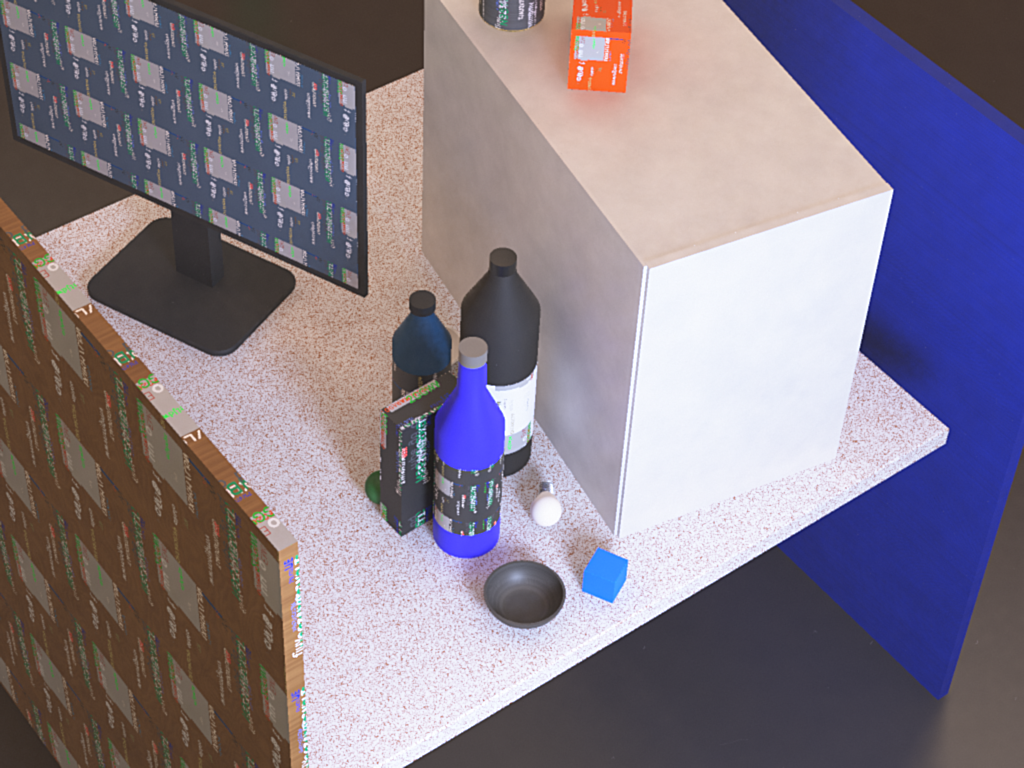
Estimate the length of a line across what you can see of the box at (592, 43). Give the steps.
Physical size ≈ 6.3 cm
Opposite edges: (570, 42), (629, 46)
Size in pixels = √((629 - 570)² + (46 - 42)²) = 59 px
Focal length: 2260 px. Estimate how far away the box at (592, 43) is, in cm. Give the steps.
Depth = focal length · physical size / size in pixels = 2260 · 6.3 / 59 = 241.3 cm
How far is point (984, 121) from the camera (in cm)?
261.4
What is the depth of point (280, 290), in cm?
280.2
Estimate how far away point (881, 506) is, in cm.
313.1
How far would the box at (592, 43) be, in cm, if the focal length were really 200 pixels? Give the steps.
Depth = focal length · physical size / size in pixels = 200 · 6.3 / 59 = 21.4 cm
